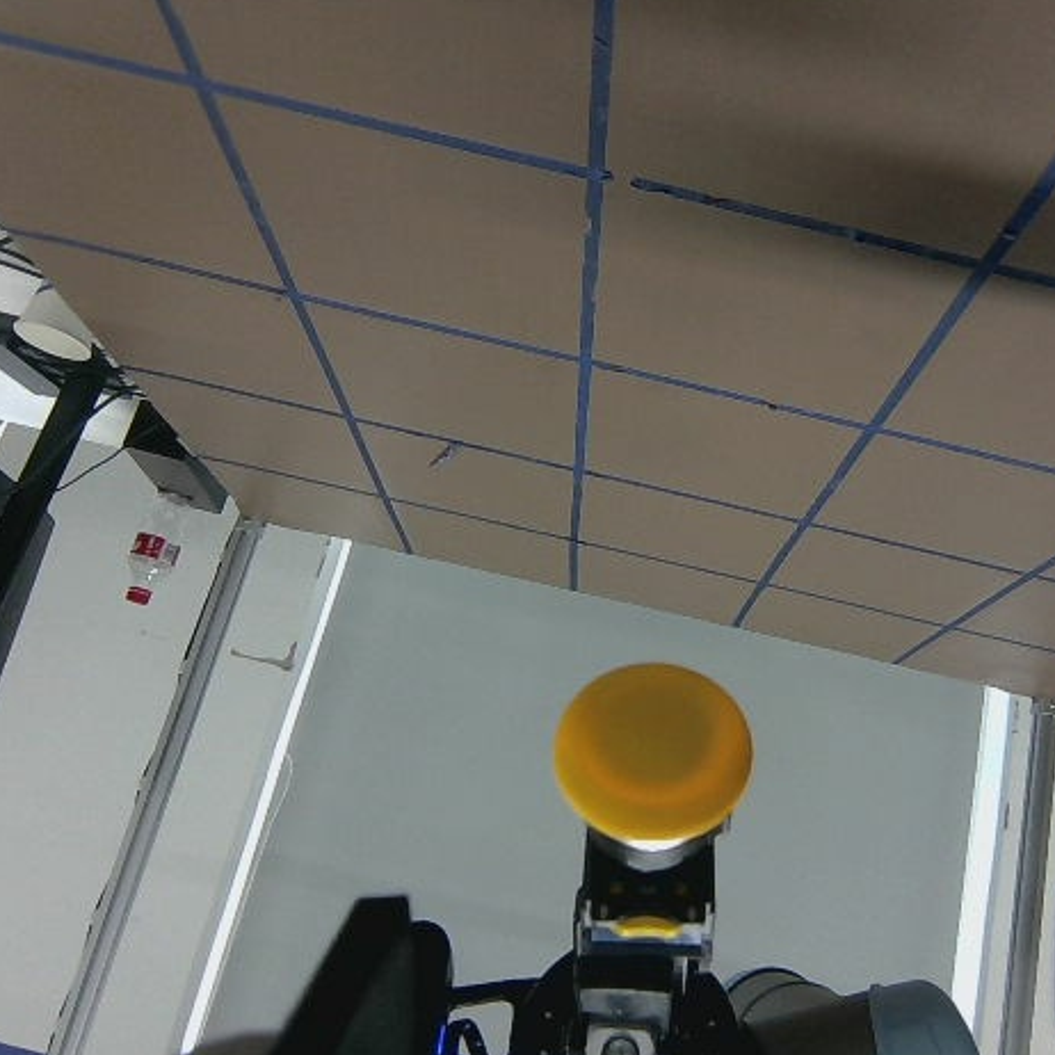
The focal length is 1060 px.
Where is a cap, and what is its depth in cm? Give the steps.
Position in the image: (654, 743)
Edge pixels: (556, 754), (750, 754)
Apparent span = 750 - 556 = 194 px
True span ≈ 3.9 cm
Depth = focal length × true span / apparent span = 1060 × 3.9 / 194 = 21.3 cm
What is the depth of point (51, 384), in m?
1.317
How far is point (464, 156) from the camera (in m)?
0.641
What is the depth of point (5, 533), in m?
1.224
